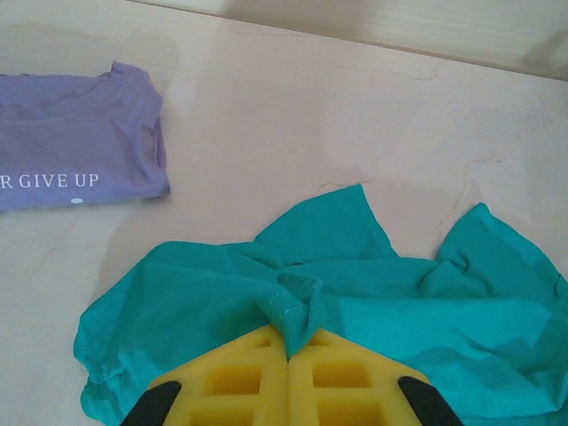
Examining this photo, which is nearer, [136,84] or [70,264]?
[70,264]

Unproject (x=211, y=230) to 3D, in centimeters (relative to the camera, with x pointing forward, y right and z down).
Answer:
(35.7, -7.4, 1.8)

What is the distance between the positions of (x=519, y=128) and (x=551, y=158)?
68 mm

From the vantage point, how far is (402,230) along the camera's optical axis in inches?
16.34

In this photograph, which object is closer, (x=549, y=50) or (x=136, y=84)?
(x=136, y=84)

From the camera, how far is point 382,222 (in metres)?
0.414

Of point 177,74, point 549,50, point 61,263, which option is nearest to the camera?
point 61,263

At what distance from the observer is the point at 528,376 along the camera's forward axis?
33.8 centimetres

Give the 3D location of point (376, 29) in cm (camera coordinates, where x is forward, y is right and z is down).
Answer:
(57.7, 15.4, -30.4)

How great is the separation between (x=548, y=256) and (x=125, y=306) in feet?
1.656

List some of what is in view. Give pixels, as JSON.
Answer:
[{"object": "t-shirt", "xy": [297, 306]}]

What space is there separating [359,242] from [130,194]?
0.240m

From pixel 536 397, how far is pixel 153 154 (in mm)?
432

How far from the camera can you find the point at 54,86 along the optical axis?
1.155 feet

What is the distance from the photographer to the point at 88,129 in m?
0.333

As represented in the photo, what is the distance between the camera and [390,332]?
305mm

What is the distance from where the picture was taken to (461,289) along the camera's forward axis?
37.4 cm

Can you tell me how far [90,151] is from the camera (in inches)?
12.68
